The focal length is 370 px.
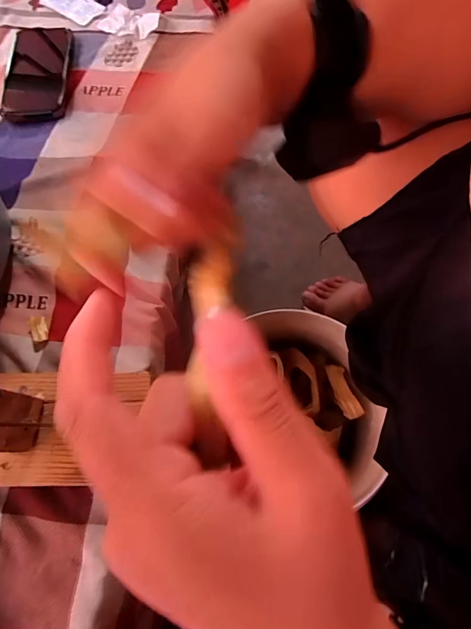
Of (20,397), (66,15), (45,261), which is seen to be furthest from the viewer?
(66,15)

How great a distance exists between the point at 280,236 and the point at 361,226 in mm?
473

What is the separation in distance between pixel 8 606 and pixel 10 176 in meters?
0.424

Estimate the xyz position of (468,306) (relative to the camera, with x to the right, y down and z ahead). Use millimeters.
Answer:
(208, -7, 329)

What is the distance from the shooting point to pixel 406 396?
34.6 centimetres

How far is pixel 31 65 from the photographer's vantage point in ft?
2.313

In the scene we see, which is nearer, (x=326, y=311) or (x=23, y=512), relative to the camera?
(x=23, y=512)

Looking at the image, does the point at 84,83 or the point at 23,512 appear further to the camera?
the point at 84,83

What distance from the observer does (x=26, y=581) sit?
0.944 ft

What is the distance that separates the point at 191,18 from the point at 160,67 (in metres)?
0.099

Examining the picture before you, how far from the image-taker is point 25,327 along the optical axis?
35.8cm

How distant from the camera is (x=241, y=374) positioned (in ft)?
0.349

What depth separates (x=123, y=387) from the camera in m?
0.304

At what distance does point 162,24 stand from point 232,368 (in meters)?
0.592

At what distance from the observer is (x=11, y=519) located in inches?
11.85

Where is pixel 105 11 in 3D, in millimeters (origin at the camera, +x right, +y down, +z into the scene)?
(-187, -437, 531)

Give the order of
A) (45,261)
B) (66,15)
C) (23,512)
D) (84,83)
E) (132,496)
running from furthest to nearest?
(66,15) > (84,83) > (45,261) > (23,512) > (132,496)

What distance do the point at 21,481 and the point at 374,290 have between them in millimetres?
372

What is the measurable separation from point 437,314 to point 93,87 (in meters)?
0.491

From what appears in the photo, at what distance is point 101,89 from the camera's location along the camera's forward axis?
47.6 cm

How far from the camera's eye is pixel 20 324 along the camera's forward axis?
35.9 centimetres

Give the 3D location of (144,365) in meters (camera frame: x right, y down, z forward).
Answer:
(-0.085, 0.048, 0.346)

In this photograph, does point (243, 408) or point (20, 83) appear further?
point (20, 83)
